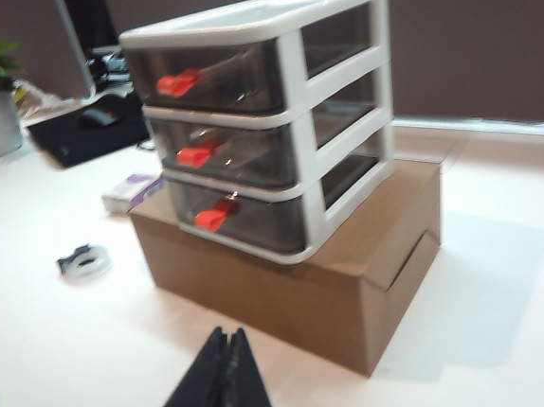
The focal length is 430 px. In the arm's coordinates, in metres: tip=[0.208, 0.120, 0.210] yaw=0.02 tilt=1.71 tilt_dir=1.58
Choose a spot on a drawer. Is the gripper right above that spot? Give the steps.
Drawer: pixel (265, 123)
Where the gripper would land: below the image
Gap right in the image ≈ 0.002 m
Gap up in the image ≈ 0.171 m
Image right, in the arm's axes = (cos(yaw), sin(yaw)) = (cos(0.02), sin(0.02)) = (1.000, 0.020)
Image up, in the arm's axes = (-sin(yaw), cos(yaw)) = (-0.020, 1.000)
Move = gap right × image right + gap up × image up = 0.002 × (1.000, 0.020) + 0.171 × (-0.020, 1.000) = (-0.001, 0.171) m
Goal = tip + move = (0.208, 0.120) + (-0.001, 0.171) = (0.207, 0.291) m
Length of the move = √((-0.001)² + 0.171²) = 0.171 m
Lined up (within 0.02 m)? 0.171 ≥ 0.02, so no
